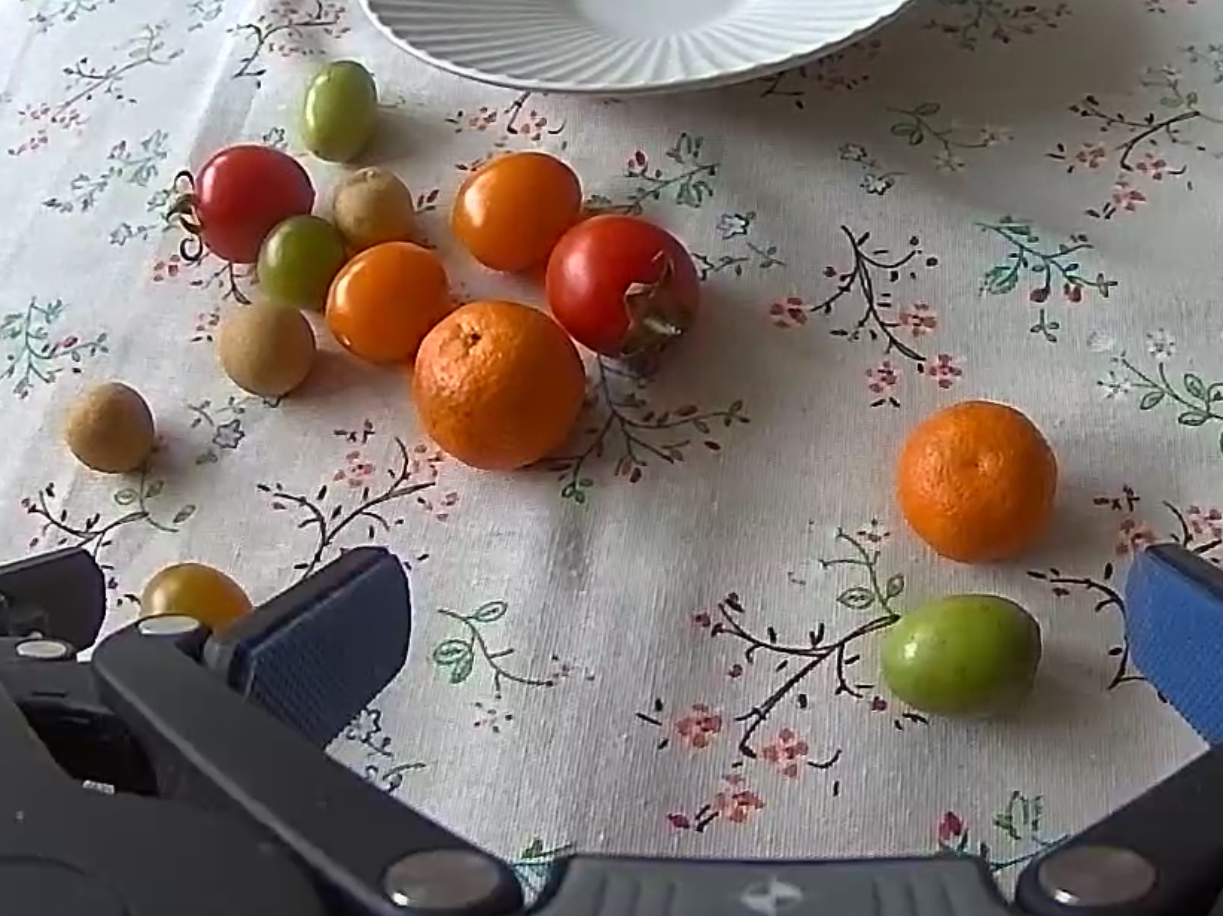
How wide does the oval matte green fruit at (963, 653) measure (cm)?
3.4 cm
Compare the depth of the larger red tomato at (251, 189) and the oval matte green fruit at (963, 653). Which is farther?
the larger red tomato
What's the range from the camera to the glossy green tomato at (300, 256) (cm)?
29.3 cm
